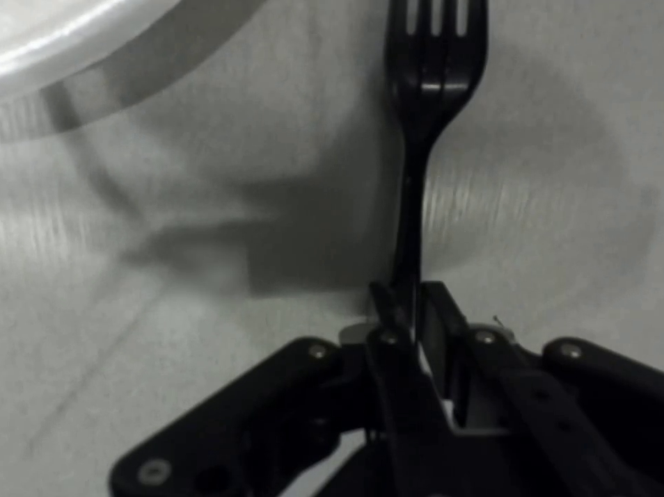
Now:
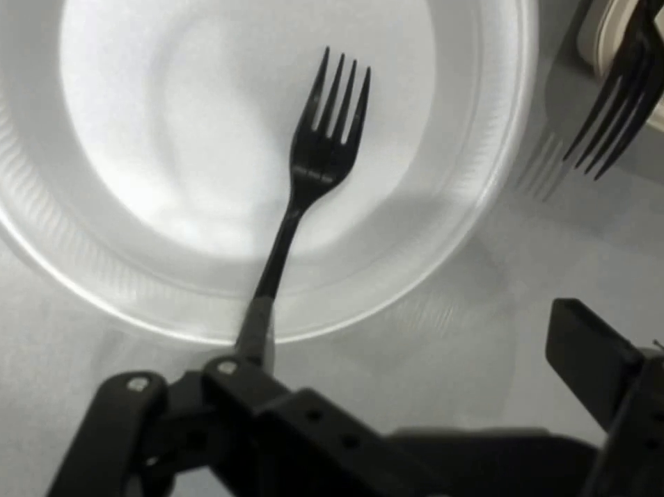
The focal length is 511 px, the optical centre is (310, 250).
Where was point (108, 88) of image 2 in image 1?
out of view
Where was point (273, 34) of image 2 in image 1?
out of view
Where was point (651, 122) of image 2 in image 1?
out of view
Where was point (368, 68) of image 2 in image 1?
out of view
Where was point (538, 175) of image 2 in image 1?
out of view
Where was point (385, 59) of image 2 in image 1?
out of view
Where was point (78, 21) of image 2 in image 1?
out of view
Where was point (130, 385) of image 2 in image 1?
on the gripper
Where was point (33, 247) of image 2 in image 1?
out of view
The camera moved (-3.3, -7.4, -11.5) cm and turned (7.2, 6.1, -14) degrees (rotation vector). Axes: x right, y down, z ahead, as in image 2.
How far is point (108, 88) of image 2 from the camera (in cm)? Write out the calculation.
Match in image 1: out of view, so can't triangulate
Depth by eye ≈ 19.9 cm
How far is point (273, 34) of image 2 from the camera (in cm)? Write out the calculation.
Match in image 1: out of view, so can't triangulate
Depth by eye ≈ 20.8 cm
